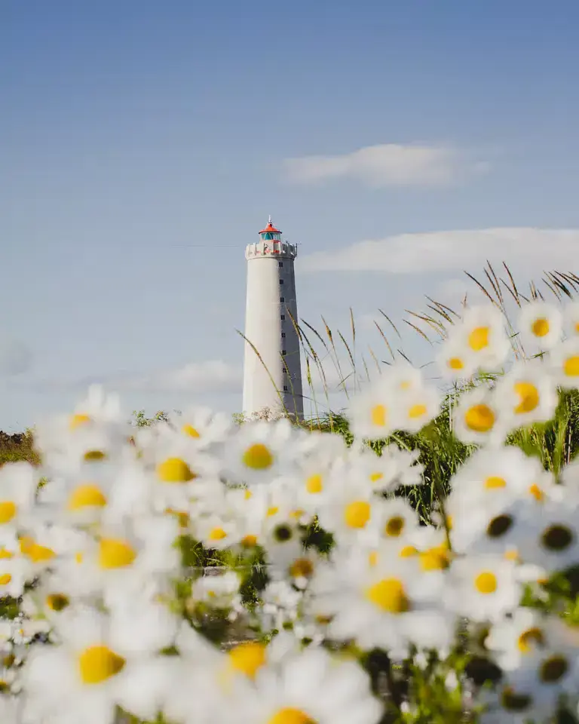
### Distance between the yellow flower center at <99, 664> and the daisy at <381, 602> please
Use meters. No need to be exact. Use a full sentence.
In the real scene, the yellow flower center at <99, 664> and the daisy at <381, 602> are separated by 0.09 meters, point to point.

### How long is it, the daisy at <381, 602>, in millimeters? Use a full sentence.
The actual length of the daisy at <381, 602> is close to 46 millimeters.

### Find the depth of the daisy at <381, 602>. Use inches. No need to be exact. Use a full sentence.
The distance between the lens and the daisy at <381, 602> is 15 inches.

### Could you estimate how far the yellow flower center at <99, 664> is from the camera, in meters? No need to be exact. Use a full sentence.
The distance from the camera to the yellow flower center at <99, 664> is 0.38 meters.

